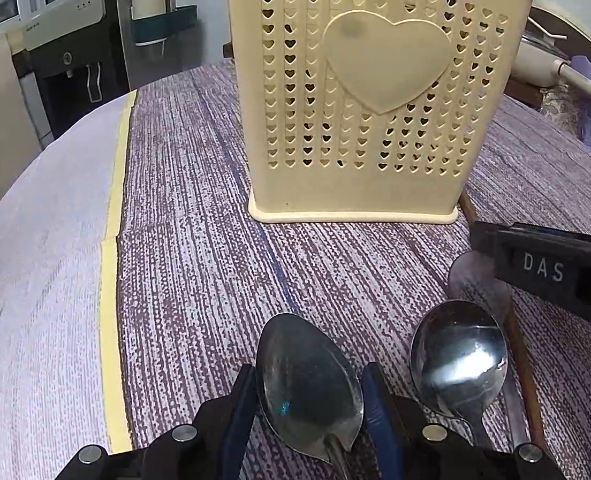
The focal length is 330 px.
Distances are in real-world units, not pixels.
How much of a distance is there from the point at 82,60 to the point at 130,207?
2.204 ft

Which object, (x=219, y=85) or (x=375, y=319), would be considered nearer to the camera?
(x=375, y=319)

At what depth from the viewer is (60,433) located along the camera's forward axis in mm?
98

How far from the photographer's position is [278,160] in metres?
0.166

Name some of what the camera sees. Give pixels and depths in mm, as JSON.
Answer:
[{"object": "holder", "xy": [362, 88], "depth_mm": 135}, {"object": "purple tablecloth", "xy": [201, 276], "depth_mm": 163}, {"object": "metal spoon", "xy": [302, 383], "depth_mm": 103}]

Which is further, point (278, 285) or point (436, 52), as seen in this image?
point (278, 285)

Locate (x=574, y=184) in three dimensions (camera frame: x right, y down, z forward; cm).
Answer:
(29.4, -7.3, 25.4)

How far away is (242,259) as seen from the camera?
17.1 cm

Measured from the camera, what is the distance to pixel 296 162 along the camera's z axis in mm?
167

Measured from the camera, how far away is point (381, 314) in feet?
0.475

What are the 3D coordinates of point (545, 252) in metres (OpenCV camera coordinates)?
(0.075, 0.001, 0.078)

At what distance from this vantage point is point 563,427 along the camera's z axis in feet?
0.311

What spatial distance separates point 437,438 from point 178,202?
198 millimetres

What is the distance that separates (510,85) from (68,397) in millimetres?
896

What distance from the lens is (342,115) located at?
148mm

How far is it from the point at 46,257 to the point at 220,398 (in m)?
0.175

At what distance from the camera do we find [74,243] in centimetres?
18.5

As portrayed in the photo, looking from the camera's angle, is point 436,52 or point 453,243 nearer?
point 436,52
